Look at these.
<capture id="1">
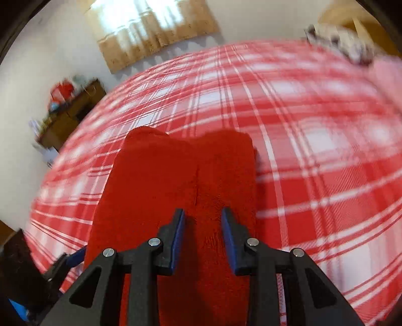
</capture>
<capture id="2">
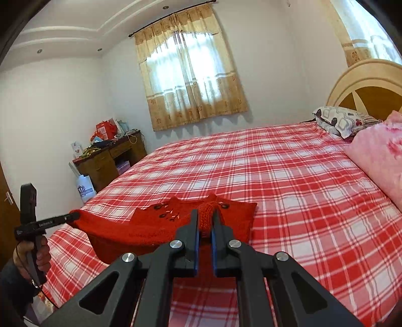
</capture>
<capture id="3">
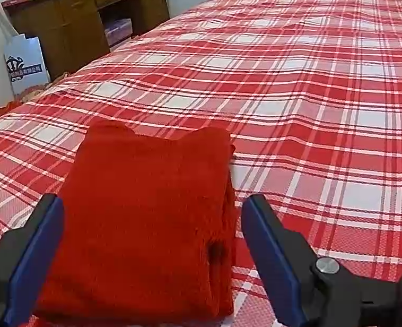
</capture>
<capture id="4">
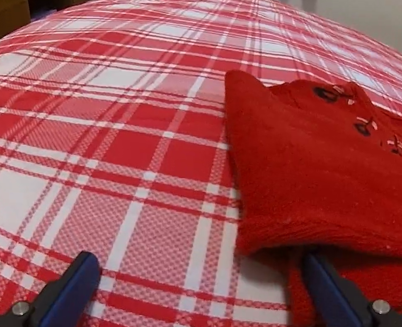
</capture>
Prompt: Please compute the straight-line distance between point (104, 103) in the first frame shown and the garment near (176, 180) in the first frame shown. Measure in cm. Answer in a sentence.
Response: Taking depth into account, point (104, 103) in the first frame shown and the garment near (176, 180) in the first frame shown are 88.3 cm apart.

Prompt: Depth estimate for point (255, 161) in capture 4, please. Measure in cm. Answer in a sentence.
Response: The z-distance from the camera to point (255, 161) in capture 4 is 13.8 cm.

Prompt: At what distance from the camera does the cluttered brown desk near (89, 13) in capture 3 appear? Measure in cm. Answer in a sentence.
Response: The range from the camera to the cluttered brown desk near (89, 13) in capture 3 is 176.5 cm.

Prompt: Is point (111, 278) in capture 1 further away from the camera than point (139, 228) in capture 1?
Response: nope

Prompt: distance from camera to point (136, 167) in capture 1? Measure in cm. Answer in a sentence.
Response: Point (136, 167) in capture 1 is at a depth of 19.4 cm.

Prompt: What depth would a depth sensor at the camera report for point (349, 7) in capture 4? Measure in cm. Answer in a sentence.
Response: Seen from the camera, point (349, 7) in capture 4 lies at a depth of 144.9 cm.

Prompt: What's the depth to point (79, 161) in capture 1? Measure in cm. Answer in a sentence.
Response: In camera coordinates, point (79, 161) in capture 1 has a depth of 37.2 cm.

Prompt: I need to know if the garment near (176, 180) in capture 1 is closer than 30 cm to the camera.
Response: yep

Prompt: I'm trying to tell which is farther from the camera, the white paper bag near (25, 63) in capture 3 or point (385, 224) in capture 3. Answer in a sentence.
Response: Ranking the white paper bag near (25, 63) in capture 3 and point (385, 224) in capture 3 by depth, the farther comes out as the white paper bag near (25, 63) in capture 3.

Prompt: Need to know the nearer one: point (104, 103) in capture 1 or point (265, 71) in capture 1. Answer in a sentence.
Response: Of point (104, 103) in capture 1 and point (265, 71) in capture 1, the shallower in depth is point (265, 71) in capture 1.

